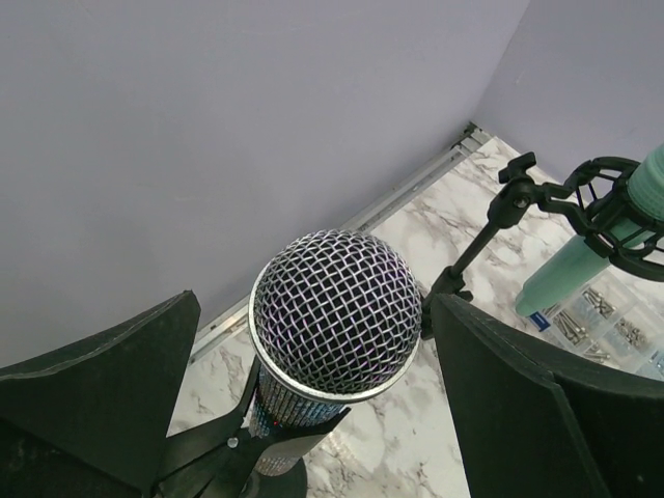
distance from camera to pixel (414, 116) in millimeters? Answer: 538
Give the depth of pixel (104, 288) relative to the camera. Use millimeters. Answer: 330
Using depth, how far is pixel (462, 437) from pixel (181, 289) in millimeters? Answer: 357
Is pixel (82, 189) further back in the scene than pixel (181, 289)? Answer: nope
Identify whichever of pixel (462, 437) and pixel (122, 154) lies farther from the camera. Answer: pixel (122, 154)
